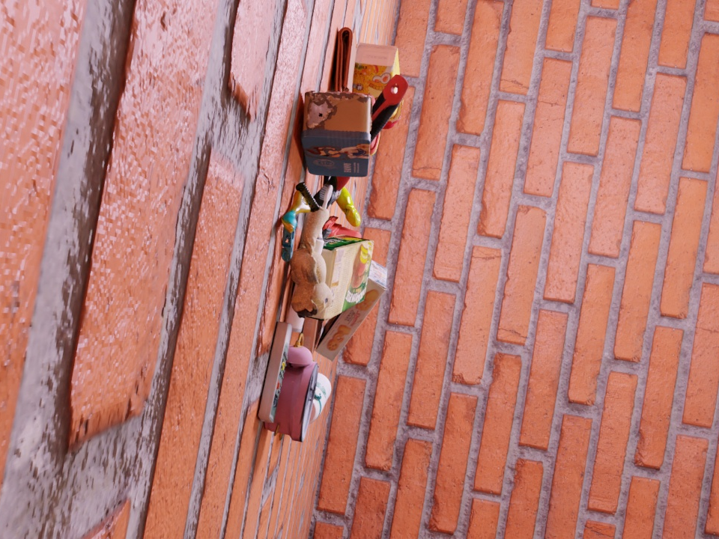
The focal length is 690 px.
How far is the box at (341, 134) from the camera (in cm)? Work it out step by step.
Edges: (336, 91), (336, 176)
Real span parallel to the image plane ≈ 11.1 cm
Span in pixels = 176 - 91 = 85 px
Depth = focal length * real span / span in pixels = 690 * 11.1 / 85 = 90.1 cm
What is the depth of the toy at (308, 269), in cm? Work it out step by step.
Edges: (310, 212), (312, 317)
Real span parallel to the image plane ≈ 14.6 cm
Span in pixels = sqrt((312 - 310)^2 + (317 - 212)^2) = 105 px
Depth = focal length * real span / span in pixels = 690 * 14.6 / 105 = 95.9 cm
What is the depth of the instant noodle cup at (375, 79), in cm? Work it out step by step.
Edges: (385, 45), (385, 128)
Real span parallel to the image plane ≈ 15.3 cm
Span in pixels = 128 - 45 = 83 px
Depth = focal length * real span / span in pixels = 690 * 15.3 / 83 = 127.2 cm
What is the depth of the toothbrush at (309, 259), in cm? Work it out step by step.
Edges: (304, 183), (303, 318)
Real span parallel to the image plane ≈ 19.7 cm
Span in pixels = sqrt((304 - 303)^2 + (318 - 183)^2) = 135 px
Depth = focal length * real span / span in pixels = 690 * 19.7 / 135 = 100.7 cm
